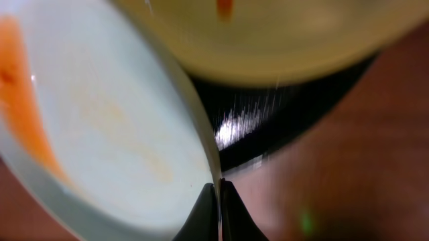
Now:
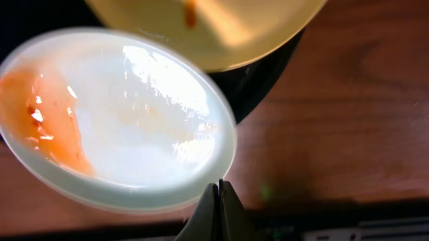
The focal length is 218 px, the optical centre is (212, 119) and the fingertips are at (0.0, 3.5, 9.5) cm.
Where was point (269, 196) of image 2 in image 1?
[313, 231]
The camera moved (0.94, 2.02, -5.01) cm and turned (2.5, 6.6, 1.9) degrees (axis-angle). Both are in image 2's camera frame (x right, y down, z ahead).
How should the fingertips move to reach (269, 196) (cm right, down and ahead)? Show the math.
In image 1: (313, 231)
Lens distortion: small
With the camera's turn undone = (313, 231) rotated by (-2.5, -6.6, -1.9) degrees = (289, 235)
Disparity in y = 235 - 196 = 39 px
Pixels from centre = 235 - 119 = 116 px
Depth = (focal length × move down - pixels from centre × move ahead) / disparity = (218 × 2.02 - 116 × (-5.01)) / 39 = (440.36 - (-581.16)) / 39 = 1021.52 / 39 = 26.2 cm
Right of the camera = (x - centre x) × depth / focal length = (269 - 212) × 26.2 / 218 = 6.9 cm
Down from the camera = (y - centre y) × depth / focal length = (196 - 119) × 26.2 / 218 = 9.3 cm
Offset = (right, down, depth) - fingertips = (6.9, 9.3, 26.2) - (0.0, 3.5, 9.5) = (6.9, 5.8, 16.7) cm
If I closed now, would that point be between the fingertips? no
